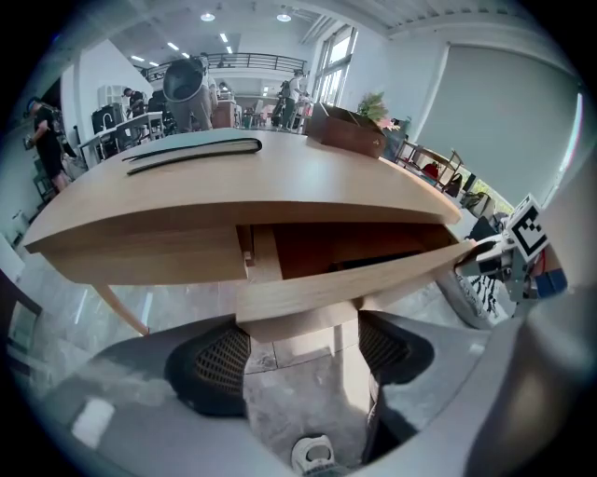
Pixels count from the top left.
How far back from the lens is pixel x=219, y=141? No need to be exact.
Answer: 11 centimeters
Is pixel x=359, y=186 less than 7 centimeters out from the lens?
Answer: no
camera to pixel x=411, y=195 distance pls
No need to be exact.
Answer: 15 centimeters
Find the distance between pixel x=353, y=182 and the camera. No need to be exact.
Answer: 12 centimeters
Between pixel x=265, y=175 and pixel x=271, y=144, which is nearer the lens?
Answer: pixel x=265, y=175
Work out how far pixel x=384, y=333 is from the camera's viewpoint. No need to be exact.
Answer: 6 centimeters
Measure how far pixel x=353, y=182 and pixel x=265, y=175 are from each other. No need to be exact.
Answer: 8 centimeters
